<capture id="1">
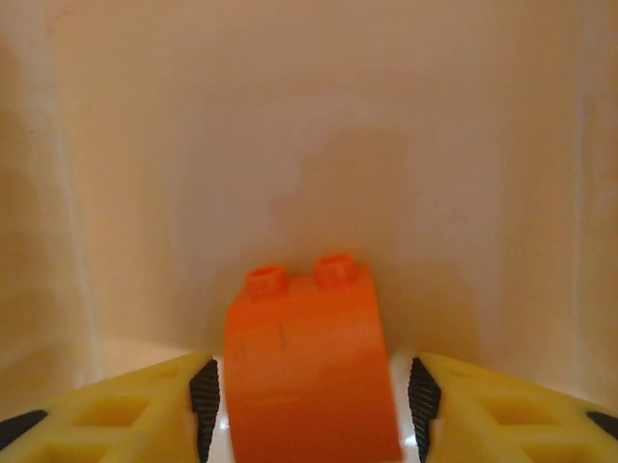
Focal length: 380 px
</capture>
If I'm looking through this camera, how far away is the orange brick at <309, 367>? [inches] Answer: About 2.7 inches.
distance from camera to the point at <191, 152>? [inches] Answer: About 3.7 inches.
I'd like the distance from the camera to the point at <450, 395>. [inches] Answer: About 2.7 inches.
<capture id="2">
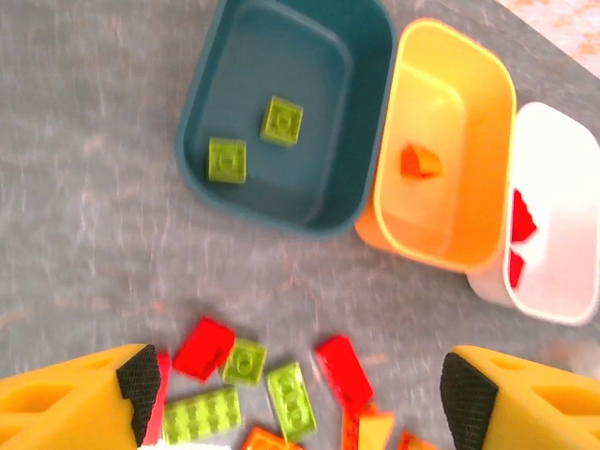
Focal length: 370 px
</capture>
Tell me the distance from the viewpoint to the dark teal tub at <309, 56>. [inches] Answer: About 15.1 inches.
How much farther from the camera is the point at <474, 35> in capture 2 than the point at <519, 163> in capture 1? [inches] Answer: 16.0 inches.
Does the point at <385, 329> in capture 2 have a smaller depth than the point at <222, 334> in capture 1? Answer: No.
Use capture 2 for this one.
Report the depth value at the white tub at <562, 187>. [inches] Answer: About 19.5 inches.
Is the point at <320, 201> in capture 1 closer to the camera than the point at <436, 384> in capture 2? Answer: Yes.
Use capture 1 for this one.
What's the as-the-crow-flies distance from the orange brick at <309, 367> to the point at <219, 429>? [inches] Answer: About 2.1 inches.
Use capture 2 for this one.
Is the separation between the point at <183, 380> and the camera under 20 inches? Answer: Yes.
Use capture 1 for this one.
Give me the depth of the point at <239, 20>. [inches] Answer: About 3.4 inches.
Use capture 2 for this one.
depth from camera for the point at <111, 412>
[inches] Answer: About 2.8 inches.
